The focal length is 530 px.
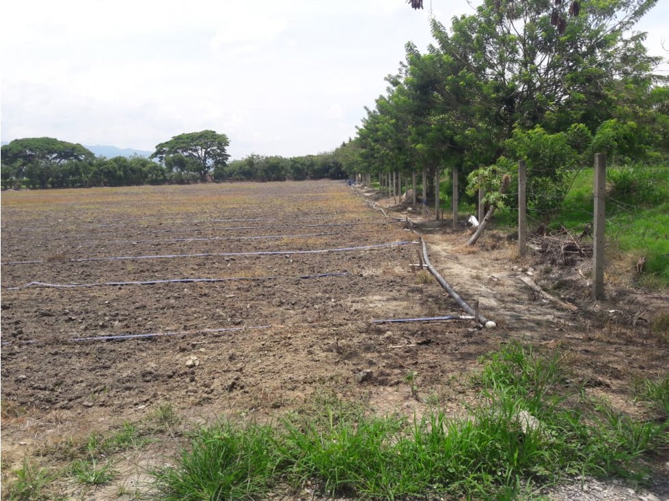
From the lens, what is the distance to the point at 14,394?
4.14 meters

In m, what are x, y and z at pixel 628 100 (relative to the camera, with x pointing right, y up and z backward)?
(6.40, 3.27, -11.46)

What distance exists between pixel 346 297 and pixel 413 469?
166 inches

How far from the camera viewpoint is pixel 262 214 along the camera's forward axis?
20594 mm

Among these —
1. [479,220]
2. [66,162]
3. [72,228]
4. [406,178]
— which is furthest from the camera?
[66,162]

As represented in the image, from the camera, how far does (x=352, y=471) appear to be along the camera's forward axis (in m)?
2.81

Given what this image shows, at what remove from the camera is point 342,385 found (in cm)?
405

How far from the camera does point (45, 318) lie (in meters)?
6.32

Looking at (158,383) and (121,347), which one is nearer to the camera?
(158,383)

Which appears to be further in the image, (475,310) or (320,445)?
(475,310)

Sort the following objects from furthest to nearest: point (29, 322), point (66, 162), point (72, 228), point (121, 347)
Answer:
point (66, 162), point (72, 228), point (29, 322), point (121, 347)

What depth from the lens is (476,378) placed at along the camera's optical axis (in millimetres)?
4039

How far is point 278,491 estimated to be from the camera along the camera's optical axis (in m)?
2.81

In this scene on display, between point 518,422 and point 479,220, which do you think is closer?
point 518,422

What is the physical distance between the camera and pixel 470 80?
39.9 ft

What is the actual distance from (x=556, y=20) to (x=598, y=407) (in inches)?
132

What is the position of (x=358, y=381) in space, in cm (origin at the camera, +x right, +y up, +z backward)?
(19, -102, -411)

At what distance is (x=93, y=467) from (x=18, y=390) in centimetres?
165

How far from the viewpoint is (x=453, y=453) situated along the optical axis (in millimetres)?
2887

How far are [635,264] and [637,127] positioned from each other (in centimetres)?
452

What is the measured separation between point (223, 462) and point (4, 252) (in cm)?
1177

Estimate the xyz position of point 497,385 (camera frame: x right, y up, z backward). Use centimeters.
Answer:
(119, -99, -383)

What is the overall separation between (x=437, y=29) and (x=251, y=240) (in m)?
7.10
